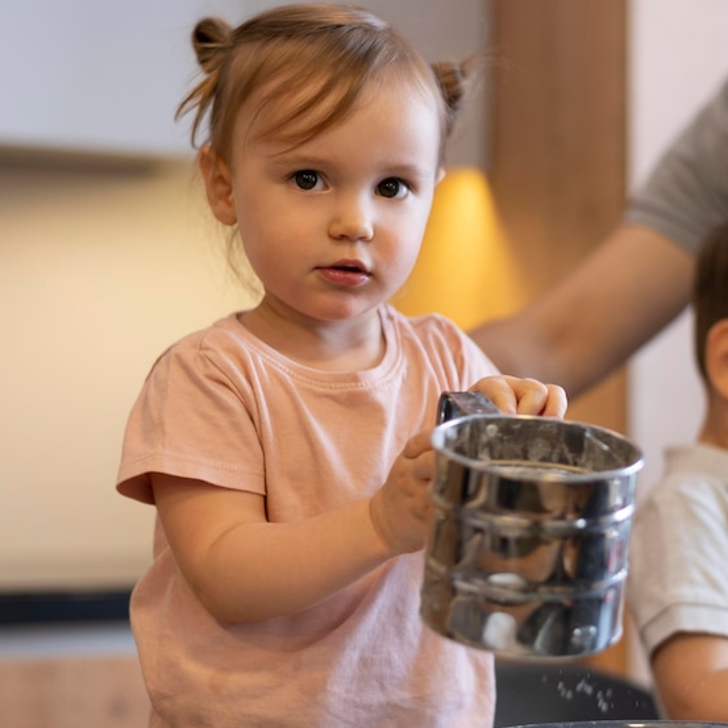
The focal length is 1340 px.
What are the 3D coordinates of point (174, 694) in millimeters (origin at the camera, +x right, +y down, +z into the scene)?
(-101, 176, 711)

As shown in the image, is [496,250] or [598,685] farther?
[496,250]

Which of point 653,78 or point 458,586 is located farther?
point 653,78

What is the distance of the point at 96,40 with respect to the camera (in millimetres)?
1939

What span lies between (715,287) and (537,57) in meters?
1.03

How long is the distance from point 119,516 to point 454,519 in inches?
74.6

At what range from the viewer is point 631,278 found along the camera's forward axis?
4.62 ft

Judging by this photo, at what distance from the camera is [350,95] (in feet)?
2.23

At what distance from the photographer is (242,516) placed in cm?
67

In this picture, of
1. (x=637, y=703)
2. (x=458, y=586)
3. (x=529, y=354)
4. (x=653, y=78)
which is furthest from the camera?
(x=653, y=78)

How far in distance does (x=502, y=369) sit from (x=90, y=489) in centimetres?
119

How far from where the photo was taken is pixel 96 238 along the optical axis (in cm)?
228

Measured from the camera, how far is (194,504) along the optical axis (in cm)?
68

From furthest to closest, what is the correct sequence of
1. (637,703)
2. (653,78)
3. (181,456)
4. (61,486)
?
1. (61,486)
2. (653,78)
3. (637,703)
4. (181,456)

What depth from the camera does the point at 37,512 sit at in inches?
89.0

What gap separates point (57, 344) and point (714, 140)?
1.26 meters

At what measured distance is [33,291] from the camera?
2.26m

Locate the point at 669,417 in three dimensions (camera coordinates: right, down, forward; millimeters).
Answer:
(434, 77, 1905)

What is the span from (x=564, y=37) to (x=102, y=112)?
701 millimetres

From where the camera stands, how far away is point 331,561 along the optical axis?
613 mm

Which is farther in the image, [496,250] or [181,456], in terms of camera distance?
[496,250]

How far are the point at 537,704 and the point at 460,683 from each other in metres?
0.37

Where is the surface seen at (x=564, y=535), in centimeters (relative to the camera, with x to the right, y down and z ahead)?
(7, 6, 46)
